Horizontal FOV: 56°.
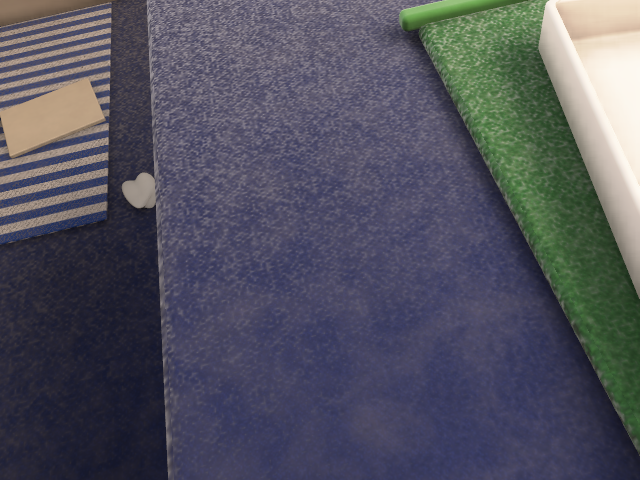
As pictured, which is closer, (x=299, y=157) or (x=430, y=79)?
(x=299, y=157)

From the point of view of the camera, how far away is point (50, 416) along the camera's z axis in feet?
3.99

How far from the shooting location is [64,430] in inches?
47.02

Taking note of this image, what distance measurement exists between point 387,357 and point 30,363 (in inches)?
44.51

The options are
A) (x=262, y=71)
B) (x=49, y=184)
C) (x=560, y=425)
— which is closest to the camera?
(x=560, y=425)

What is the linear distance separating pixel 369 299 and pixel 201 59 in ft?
1.14

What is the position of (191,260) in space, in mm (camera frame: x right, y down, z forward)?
(-102, 16, 475)

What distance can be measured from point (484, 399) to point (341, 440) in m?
0.09

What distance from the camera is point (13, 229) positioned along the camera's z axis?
1.52m

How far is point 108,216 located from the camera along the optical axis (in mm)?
1526

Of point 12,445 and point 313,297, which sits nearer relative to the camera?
point 313,297

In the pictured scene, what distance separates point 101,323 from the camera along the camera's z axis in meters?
1.33

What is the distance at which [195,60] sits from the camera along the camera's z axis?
0.63 metres

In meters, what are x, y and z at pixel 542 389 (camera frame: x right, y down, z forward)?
(0.141, 0.095, 0.380)

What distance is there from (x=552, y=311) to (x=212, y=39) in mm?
453

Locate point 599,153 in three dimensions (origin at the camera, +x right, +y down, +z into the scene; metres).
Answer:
(0.198, -0.061, 0.424)

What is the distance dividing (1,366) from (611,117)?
1.29 m

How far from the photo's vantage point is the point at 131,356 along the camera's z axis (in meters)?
1.28

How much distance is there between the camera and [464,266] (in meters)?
0.44

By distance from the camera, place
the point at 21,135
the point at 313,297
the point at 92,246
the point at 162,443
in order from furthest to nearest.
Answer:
the point at 21,135 > the point at 92,246 > the point at 162,443 > the point at 313,297

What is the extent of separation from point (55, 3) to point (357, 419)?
86.46 inches

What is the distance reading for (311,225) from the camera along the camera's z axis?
0.48 m

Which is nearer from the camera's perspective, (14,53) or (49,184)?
(49,184)
